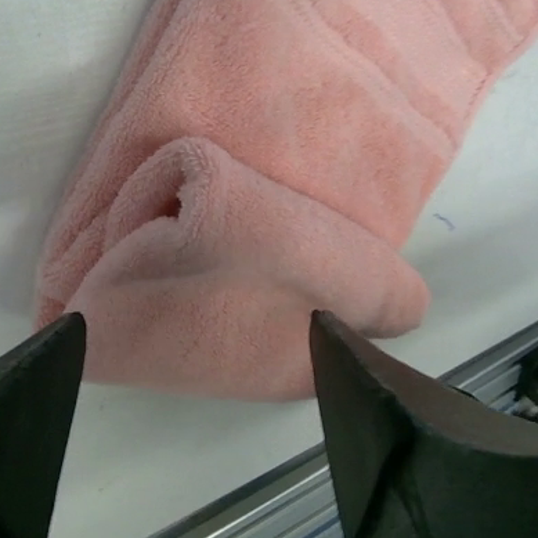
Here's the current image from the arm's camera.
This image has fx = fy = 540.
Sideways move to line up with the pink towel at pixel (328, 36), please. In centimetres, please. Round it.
5 centimetres right
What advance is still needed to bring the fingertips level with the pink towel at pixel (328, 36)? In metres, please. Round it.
0.12 metres
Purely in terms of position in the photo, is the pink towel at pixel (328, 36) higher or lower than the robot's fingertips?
higher
